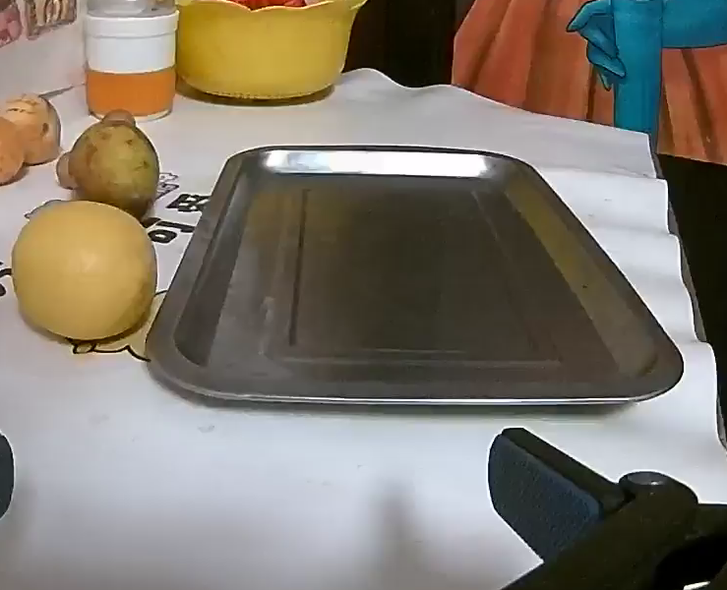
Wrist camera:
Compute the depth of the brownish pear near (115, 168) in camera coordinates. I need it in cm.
Close to 37.8 centimetres.

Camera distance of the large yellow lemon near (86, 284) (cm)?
It's roughly 26.0 centimetres from the lens.

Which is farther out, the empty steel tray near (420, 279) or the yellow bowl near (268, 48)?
The farther one is the yellow bowl.

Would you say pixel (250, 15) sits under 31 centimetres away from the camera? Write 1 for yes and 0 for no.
0

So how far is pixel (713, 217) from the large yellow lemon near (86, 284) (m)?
About 0.971 metres apart.

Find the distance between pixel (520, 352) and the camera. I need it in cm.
Approximately 30.0 centimetres.

